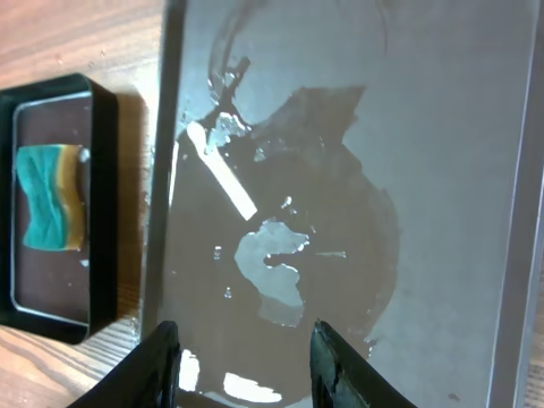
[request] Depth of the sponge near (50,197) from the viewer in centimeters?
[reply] 36.7 cm
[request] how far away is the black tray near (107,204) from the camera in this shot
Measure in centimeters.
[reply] 36.1 cm
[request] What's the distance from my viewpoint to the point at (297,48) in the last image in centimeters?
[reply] 30.0 cm
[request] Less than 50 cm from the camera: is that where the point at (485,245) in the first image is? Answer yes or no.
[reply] Yes
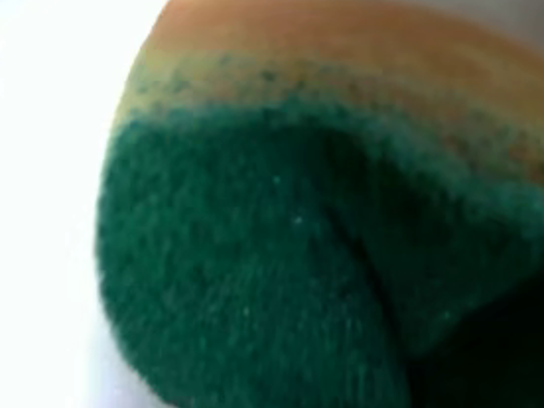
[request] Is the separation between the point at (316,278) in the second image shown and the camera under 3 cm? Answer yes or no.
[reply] No
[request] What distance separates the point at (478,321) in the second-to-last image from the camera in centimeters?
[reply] 25.2 cm
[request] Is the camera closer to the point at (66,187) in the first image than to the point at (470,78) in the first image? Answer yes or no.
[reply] No
